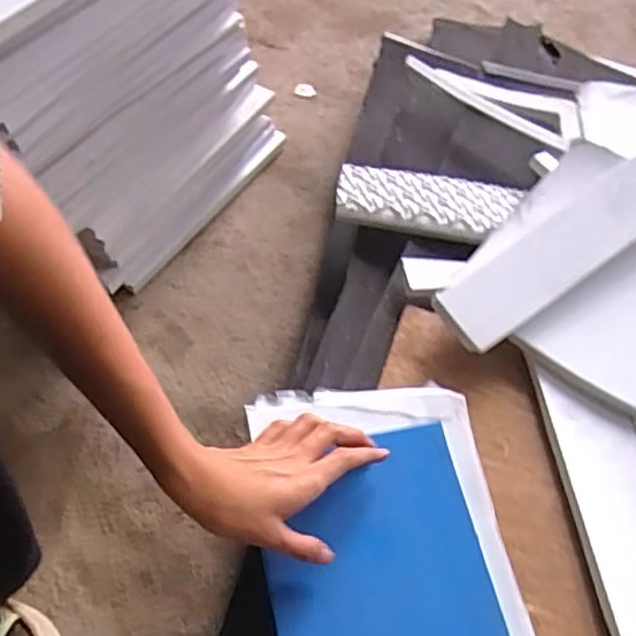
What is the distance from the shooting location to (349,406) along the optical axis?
52.0 centimetres

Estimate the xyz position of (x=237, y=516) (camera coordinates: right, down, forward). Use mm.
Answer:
(-50, 122, 385)

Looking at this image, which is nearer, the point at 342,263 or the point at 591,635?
the point at 591,635

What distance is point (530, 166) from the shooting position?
700 mm

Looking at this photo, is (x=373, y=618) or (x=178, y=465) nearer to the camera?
(x=178, y=465)

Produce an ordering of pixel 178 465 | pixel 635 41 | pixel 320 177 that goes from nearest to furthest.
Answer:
1. pixel 178 465
2. pixel 320 177
3. pixel 635 41

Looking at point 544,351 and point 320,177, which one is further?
point 320,177

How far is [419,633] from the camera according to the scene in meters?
0.418

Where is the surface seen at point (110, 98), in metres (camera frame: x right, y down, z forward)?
(-0.173, -0.179, 0.563)

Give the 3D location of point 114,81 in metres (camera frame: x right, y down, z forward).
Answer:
(-0.167, -0.190, 0.556)

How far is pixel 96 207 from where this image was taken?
23.81 inches

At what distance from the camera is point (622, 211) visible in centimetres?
59.7

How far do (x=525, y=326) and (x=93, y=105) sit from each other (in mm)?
396

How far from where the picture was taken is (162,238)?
711mm

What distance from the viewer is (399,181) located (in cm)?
67.8

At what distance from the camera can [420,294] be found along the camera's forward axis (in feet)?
1.960

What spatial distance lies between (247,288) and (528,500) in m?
0.377

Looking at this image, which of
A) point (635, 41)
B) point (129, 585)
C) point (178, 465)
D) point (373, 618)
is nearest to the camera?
point (178, 465)

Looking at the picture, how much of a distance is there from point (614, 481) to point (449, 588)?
0.534 feet

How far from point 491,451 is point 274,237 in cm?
37.7

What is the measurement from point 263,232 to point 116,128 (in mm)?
229

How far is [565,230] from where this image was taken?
1.929ft

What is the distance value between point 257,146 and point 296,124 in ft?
0.326
